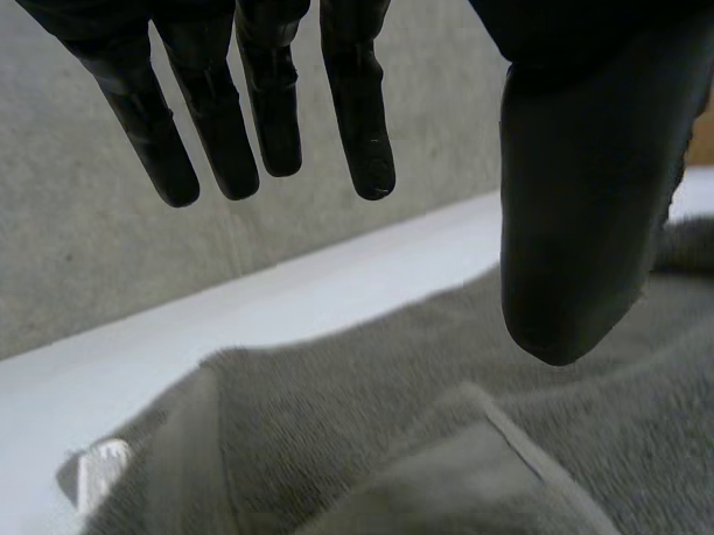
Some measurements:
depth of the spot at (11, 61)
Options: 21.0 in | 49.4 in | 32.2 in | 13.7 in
21.0 in
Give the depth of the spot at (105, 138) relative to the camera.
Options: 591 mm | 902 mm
591 mm
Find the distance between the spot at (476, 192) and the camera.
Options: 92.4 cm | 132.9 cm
92.4 cm
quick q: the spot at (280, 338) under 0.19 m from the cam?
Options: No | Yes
No
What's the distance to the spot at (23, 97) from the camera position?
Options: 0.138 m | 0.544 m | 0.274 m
0.544 m
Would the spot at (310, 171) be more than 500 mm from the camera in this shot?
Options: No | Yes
Yes
